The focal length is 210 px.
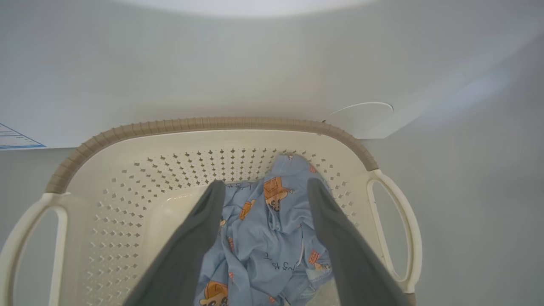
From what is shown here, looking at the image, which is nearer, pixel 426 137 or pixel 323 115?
pixel 323 115

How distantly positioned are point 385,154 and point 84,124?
0.475m

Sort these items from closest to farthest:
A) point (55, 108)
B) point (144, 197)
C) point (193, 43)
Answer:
1. point (193, 43)
2. point (55, 108)
3. point (144, 197)

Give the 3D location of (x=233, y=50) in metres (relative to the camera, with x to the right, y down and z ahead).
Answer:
(-0.029, -0.073, 0.159)

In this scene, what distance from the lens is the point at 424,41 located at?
0.173 metres

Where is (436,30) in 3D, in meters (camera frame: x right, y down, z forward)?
(0.134, -0.094, 0.162)

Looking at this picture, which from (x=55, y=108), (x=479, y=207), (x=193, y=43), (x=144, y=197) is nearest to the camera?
(x=193, y=43)

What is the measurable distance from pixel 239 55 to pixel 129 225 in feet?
0.787

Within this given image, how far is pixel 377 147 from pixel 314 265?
260 mm

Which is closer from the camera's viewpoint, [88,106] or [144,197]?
[88,106]

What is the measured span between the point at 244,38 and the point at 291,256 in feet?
0.827

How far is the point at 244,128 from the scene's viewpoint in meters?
0.215

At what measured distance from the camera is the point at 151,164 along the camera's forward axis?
9.06 inches

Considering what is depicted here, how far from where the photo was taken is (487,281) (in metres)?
0.348

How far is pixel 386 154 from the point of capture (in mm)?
415

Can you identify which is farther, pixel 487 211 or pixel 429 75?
pixel 487 211

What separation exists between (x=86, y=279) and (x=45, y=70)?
17.9 cm

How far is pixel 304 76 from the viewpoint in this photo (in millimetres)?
198

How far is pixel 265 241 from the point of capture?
0.865 feet

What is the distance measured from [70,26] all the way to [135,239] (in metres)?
0.241

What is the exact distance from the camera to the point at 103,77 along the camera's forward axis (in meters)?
0.164

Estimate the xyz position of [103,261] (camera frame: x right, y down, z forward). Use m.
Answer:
(-0.169, 0.116, 0.202)

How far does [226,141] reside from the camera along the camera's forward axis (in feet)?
0.749
